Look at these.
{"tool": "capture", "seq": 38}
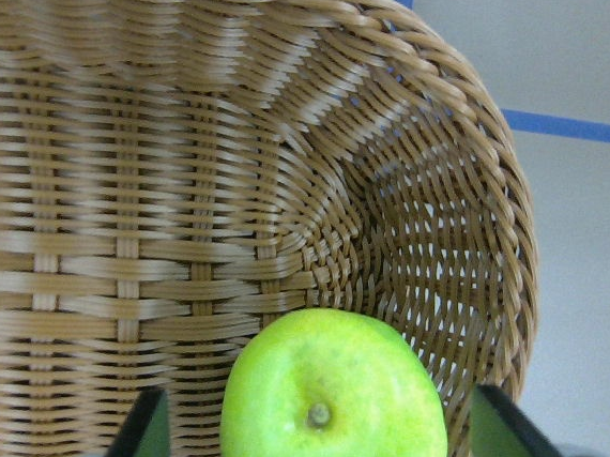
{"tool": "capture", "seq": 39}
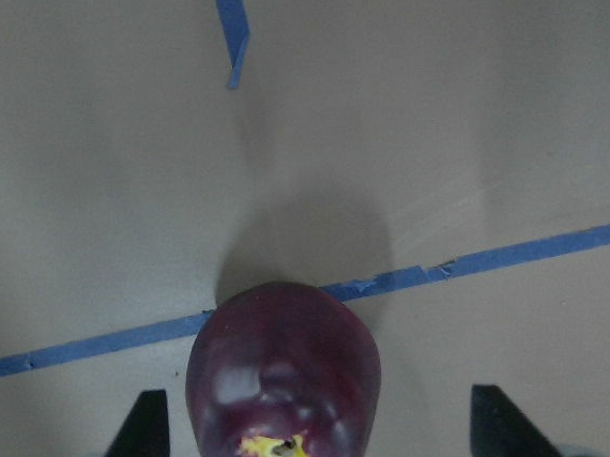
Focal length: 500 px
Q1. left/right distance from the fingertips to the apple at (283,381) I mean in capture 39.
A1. Left by 0.4 inches

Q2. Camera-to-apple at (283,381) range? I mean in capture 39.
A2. 6.4 inches

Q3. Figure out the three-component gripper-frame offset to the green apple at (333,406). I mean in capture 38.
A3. Right by 0.3 inches / down by 0.4 inches / forward by 0.6 inches

